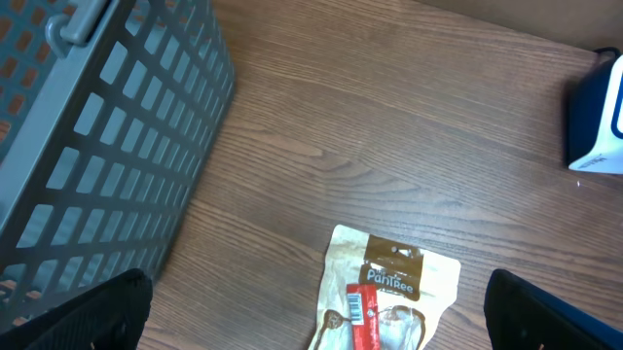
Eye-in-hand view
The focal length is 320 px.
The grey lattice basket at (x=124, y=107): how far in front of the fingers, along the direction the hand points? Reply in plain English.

Counting only the direction the gripper points, the grey lattice basket is ahead of the jaw tips by 14 centimetres.

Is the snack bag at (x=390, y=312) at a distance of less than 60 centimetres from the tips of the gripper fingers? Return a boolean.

True

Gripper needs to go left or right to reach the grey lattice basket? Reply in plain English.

From the hand's current position, the grey lattice basket is to the left.

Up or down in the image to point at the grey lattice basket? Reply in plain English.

In image space, the end effector points at the grey lattice basket after moving up.

